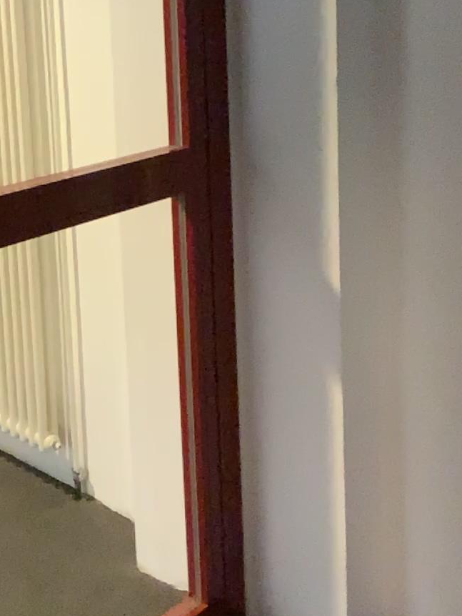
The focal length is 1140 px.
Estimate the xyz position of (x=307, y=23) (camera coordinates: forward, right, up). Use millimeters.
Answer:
(2137, 148, 539)

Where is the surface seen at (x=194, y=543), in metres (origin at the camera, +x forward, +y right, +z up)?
(2.60, -0.08, -0.51)

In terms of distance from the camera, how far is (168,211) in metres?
2.37

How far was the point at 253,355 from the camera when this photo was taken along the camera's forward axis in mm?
2411

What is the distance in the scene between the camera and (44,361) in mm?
3167

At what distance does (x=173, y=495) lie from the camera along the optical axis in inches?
106

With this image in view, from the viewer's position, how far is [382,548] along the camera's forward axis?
2.58 meters

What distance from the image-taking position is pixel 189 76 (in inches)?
90.7

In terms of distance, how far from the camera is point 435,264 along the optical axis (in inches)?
91.3

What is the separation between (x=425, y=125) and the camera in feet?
7.38

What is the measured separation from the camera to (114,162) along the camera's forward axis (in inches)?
90.5
